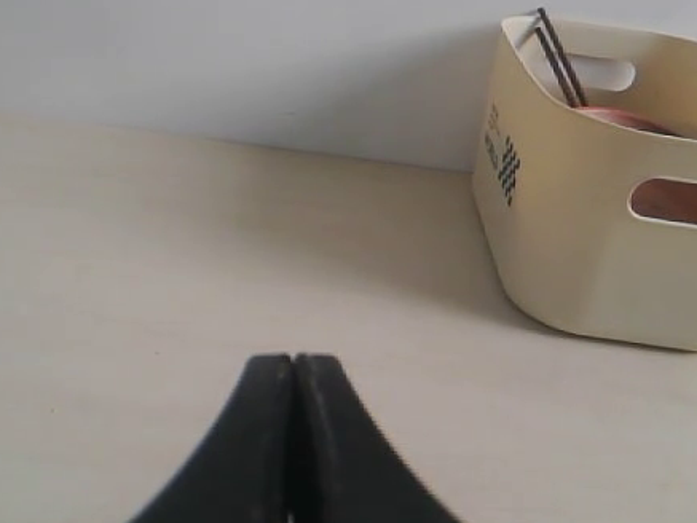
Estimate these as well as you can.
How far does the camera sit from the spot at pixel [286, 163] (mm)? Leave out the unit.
664

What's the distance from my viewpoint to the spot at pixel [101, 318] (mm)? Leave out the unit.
447

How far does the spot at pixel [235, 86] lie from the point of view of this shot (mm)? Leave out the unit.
658

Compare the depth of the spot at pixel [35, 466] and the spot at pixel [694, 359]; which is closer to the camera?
spot at pixel [35, 466]

